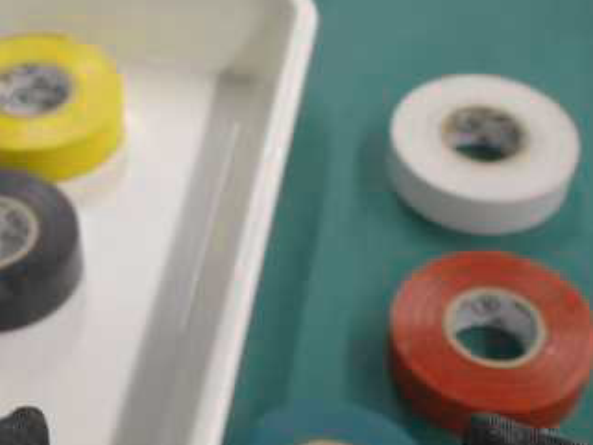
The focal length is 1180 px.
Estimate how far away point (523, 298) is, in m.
0.421
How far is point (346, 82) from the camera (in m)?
0.518
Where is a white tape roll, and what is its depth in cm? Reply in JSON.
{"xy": [483, 159], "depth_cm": 48.6}
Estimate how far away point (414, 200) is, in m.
0.466
